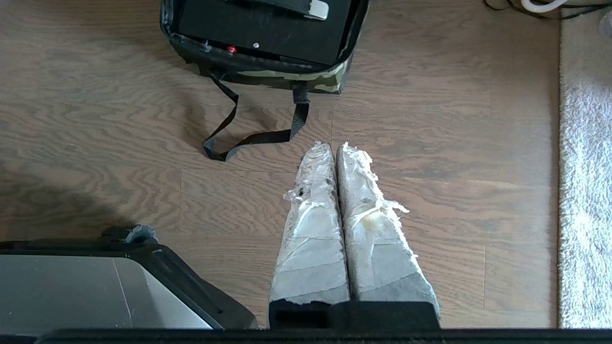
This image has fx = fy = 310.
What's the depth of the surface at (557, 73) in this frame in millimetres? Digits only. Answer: 616
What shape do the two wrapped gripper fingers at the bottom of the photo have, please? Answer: They are long and tapered, getting narrower towards their tips.
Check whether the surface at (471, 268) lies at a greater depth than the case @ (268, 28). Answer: Yes
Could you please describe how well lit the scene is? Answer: The scene is lit well enough to see things clearly, with some soft shadows on the left side.
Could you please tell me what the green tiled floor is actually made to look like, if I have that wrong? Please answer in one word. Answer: Wood
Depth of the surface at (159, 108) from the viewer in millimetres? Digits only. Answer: 630
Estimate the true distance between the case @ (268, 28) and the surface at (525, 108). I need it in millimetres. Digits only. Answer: 532
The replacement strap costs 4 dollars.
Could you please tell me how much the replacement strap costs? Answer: The replacement strap costs 4 dollars.
